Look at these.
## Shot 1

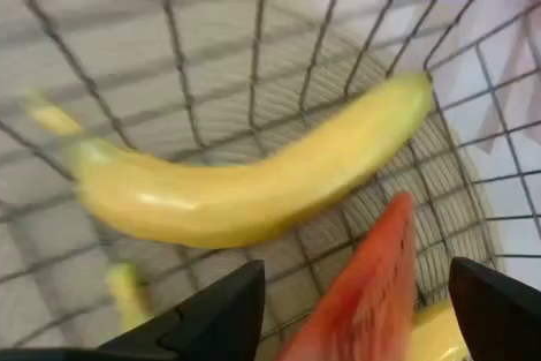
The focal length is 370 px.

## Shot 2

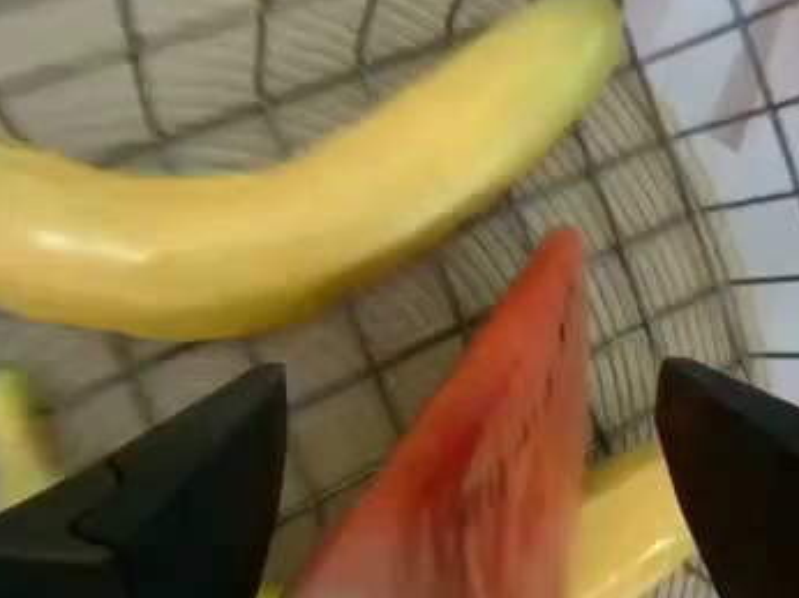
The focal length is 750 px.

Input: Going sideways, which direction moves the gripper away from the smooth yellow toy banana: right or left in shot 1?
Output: Right.
